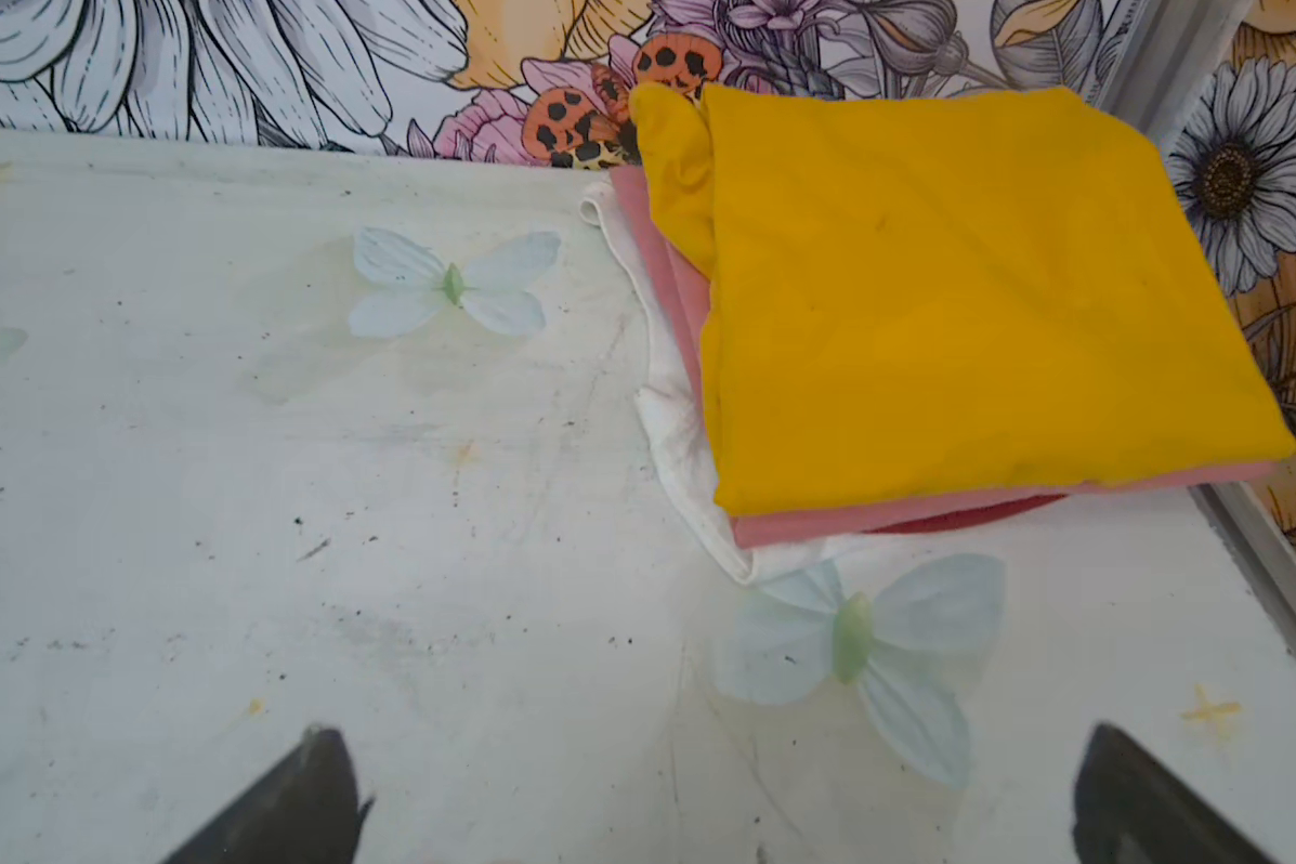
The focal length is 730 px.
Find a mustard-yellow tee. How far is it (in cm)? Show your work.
Location: (931, 308)
Edges: (707, 312), (1200, 244)
Apparent span = √((1200 − 707)² + (312 − 244)²) = 498 px
True span ≈ 19.3 cm
Depth = focal length × true span / apparent span = 730 × 19.3 / 498 = 28.3 cm
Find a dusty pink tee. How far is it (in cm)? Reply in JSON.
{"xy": [821, 528], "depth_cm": 24.8}
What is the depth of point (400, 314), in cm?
34.0
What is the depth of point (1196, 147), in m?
0.44
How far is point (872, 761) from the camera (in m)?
0.23
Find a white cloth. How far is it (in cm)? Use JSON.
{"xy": [673, 430], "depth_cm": 29.3}
